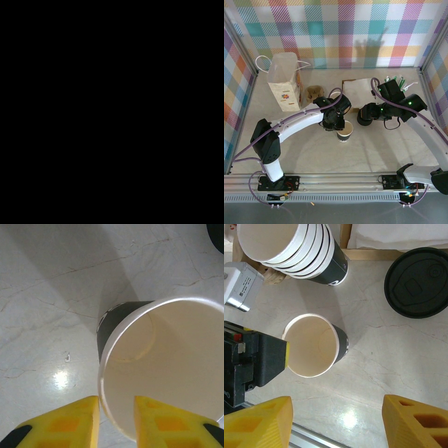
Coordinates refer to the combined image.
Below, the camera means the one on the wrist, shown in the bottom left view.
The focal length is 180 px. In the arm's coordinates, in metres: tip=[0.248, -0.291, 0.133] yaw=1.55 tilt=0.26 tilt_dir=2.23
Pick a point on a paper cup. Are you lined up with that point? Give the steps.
Paper cup: pixel (174, 368)
Where the gripper would land: (94, 339)
Gap right in the picture ≈ 0.060 m
Gap up in the picture ≈ -0.010 m
Picture right, in the arm's axes = (cos(yaw), sin(yaw)) = (cos(1.55), sin(1.55)) = (0.021, 1.000)
Picture up, in the arm's axes = (-sin(yaw), cos(yaw)) = (-1.000, 0.021)
Move = gap right * picture right + gap up * picture up = 0.060 * (0.021, 1.000) + (-0.010) * (-1.000, 0.021) = (0.011, 0.060) m
Goal = tip + move = (0.248, -0.291) + (0.011, 0.060) = (0.259, -0.231) m
Distance to move = sqrt(0.011^2 + 0.060^2) = 0.061 m
Lined up (within 0.02 m)? 0.061 >= 0.02, so no
